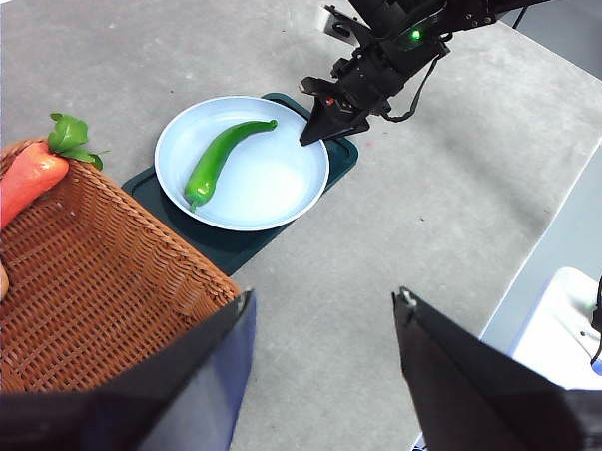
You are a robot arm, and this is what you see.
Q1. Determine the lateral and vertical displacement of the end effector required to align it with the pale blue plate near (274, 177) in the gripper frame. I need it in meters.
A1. left 0.066, then down 0.083

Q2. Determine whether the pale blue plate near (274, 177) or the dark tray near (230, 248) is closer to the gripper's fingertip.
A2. dark tray

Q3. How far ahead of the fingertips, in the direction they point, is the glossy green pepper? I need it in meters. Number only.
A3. 0.359

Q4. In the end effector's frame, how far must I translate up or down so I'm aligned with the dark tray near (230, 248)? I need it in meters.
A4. down 0.137

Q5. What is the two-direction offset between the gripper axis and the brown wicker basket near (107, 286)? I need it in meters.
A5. left 0.208, then down 0.146

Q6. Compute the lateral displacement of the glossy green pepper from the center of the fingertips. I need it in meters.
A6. left 0.138

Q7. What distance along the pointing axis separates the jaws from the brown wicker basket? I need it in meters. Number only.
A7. 0.264

